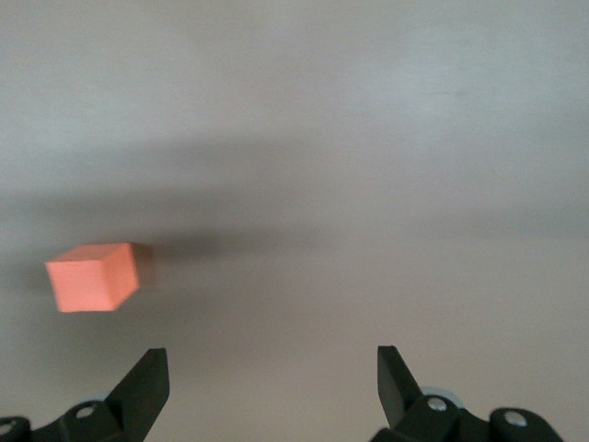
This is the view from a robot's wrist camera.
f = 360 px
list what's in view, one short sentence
An orange-red block on a plain grey surface, plus two black gripper fingers at the bottom edge.
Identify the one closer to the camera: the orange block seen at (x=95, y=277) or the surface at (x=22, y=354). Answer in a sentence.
Depth-wise, of the orange block seen at (x=95, y=277) and the surface at (x=22, y=354), the nearer is the orange block seen at (x=95, y=277).
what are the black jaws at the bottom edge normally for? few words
gripping and picking up objects
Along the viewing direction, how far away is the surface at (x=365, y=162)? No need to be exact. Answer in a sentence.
The surface at (x=365, y=162) lies at roughly 15 inches from the camera.
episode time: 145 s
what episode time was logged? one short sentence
The logged episode time is 145 s.
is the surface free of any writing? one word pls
Yes
